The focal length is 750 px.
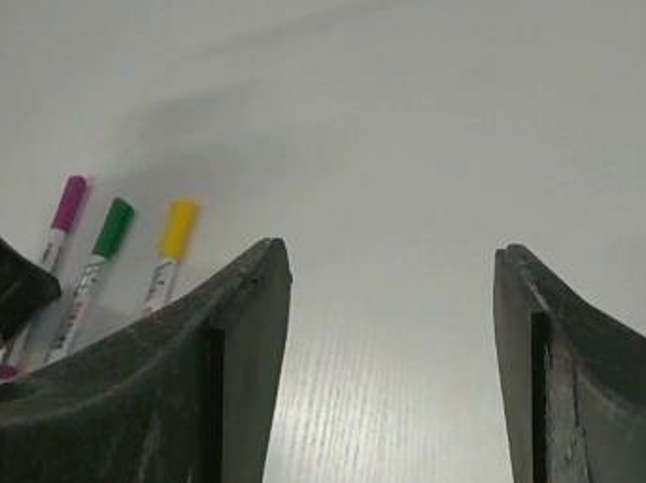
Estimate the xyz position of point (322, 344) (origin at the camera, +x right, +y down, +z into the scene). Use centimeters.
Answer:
(0.0, 5.3, 39.4)

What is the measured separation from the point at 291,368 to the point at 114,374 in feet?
1.022

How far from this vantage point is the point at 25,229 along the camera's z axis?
54.1 centimetres

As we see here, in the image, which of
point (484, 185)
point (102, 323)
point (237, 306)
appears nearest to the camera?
point (237, 306)

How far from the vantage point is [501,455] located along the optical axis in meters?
0.326

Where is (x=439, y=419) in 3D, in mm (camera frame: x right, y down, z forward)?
(54, 82, 347)

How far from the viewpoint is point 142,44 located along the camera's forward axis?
59.4 centimetres

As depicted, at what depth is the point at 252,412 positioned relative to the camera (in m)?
0.124

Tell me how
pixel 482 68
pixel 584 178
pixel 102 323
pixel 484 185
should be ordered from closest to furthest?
pixel 584 178 < pixel 484 185 < pixel 482 68 < pixel 102 323

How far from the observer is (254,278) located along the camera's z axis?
12.4 centimetres

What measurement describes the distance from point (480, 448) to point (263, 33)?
0.339 metres

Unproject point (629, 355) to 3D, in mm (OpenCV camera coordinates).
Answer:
(36, 13, 84)

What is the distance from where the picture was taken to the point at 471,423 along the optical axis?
0.339 metres

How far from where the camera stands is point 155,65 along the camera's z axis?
57.4 centimetres

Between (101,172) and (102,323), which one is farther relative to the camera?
(101,172)

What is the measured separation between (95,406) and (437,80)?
400 mm

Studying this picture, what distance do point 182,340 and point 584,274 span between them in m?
0.287

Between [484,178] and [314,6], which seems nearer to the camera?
[484,178]

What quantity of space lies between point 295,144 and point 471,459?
0.225 m

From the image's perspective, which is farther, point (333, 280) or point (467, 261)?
point (333, 280)

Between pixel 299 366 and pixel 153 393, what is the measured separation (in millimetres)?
314

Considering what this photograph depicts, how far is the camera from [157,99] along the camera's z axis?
1.813ft

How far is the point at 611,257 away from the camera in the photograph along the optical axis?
13.56 inches
